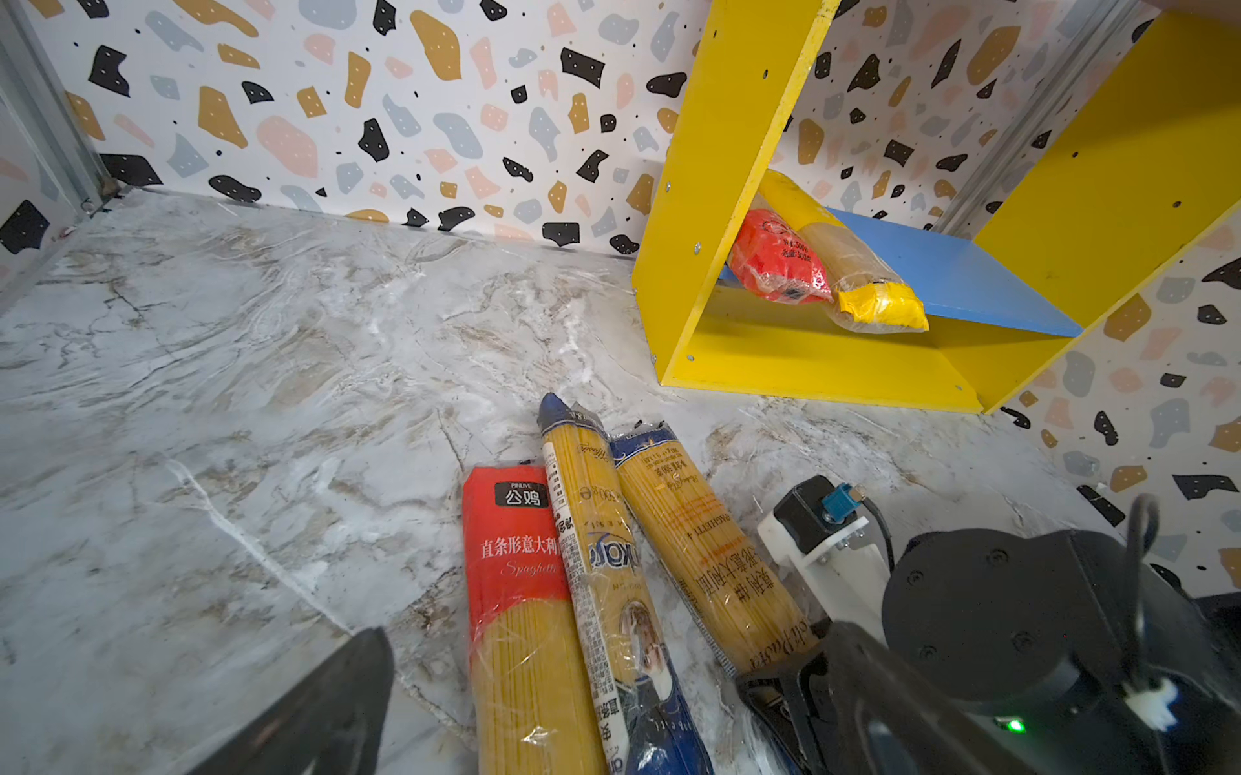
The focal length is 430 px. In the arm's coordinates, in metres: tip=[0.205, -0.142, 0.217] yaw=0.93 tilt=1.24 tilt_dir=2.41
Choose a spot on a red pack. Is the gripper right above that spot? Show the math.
Red pack: pixel (773, 262)
Going straight down, the gripper lands: below the picture
Offset right in the picture: about 0.143 m
Offset up in the picture: about 0.283 m
Picture right, in the arm's axes = (cos(yaw), sin(yaw)) = (cos(0.93), sin(0.93)) = (0.598, 0.802)
Picture up, in the arm's axes = (-sin(yaw), cos(yaw)) = (-0.802, 0.598)
Move = offset right * picture right + offset up * picture up = 0.143 * (0.598, 0.802) + 0.283 * (-0.802, 0.598) = (-0.141, 0.284) m
New position = tip + move = (0.205, -0.142) + (-0.141, 0.284) = (0.064, 0.142) m
Distance to move = sqrt((-0.141)^2 + 0.284^2) = 0.317 m
Lined up (within 0.02 m)? 0.317 >= 0.02, so no
